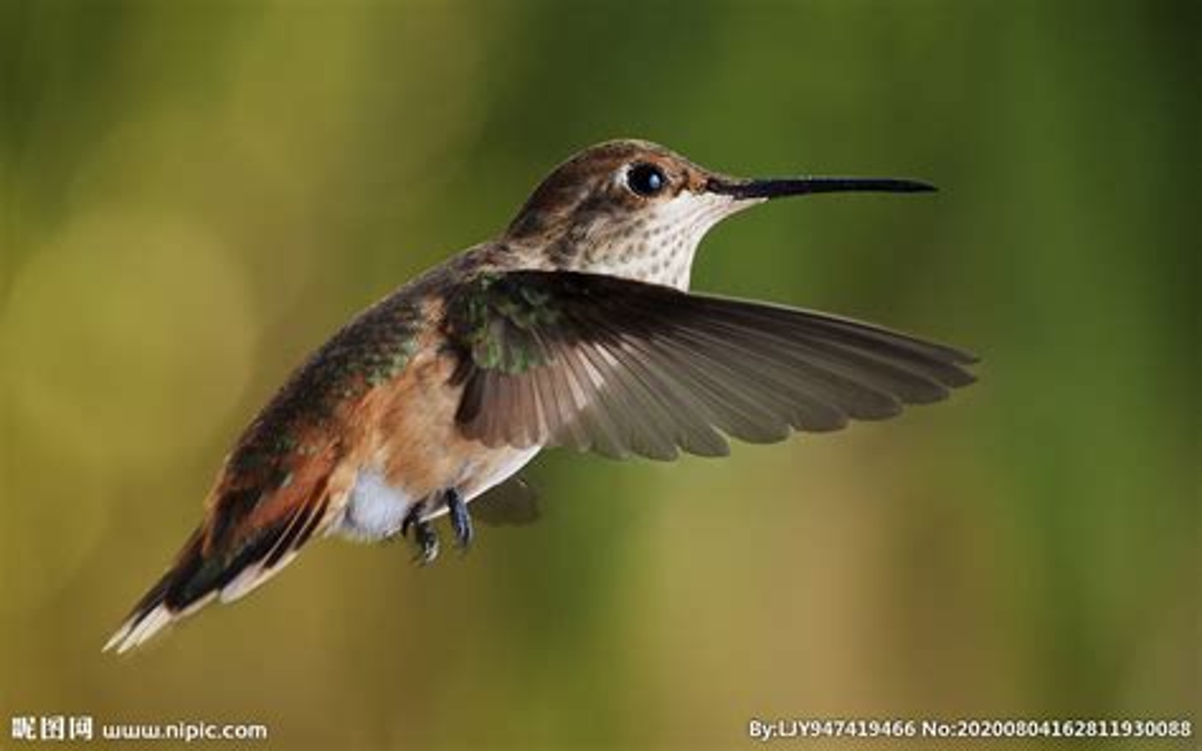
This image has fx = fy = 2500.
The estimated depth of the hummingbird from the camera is 21 centimetres.
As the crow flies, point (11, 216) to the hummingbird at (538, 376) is 12 centimetres.
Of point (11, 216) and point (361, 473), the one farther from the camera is point (11, 216).
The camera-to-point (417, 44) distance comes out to 30 centimetres.
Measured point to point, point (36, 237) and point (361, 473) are 10 centimetres apart.
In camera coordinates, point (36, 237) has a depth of 30 centimetres.
